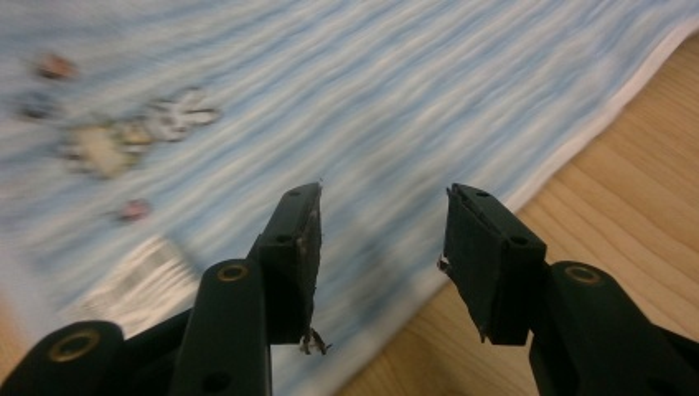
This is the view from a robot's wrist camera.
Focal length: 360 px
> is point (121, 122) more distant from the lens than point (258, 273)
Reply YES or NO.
YES
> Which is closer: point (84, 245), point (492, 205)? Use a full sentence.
Looking at point (84, 245) and point (492, 205), what sits nearer the lens is point (492, 205).
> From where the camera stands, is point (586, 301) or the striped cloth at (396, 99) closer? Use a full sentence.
In this photo, of point (586, 301) and the striped cloth at (396, 99), the one closer to the camera is point (586, 301).
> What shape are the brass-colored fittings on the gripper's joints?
Round, like rings
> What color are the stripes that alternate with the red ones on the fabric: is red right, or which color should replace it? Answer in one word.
Blue
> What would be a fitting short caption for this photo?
Open gripper above a fabric on wood
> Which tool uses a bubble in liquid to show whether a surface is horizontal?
A spirit level
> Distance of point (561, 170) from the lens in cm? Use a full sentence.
Relative to the camera, point (561, 170) sits at a depth of 16 cm.
